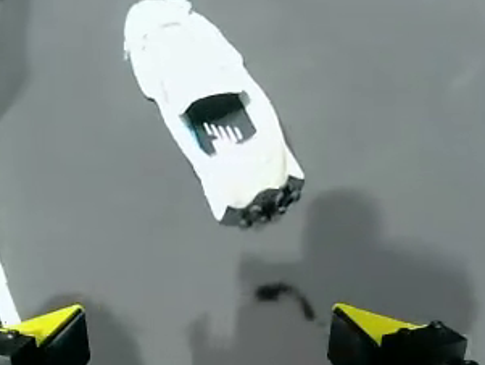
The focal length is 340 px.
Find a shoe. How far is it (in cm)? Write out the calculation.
Location: (221, 120)
Opposite edges: (170, 131), (255, 82)
Size in pixels = sqrt((255 - 170)**2 + (131 - 82)**2) = 98 px
Real size ~ 8.1 cm
Depth = focal length * real size / size in pixels = 340 * 8.1 / 98 = 28.1 cm
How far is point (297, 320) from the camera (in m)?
0.293
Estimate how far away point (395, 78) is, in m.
0.324
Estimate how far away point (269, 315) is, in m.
0.301
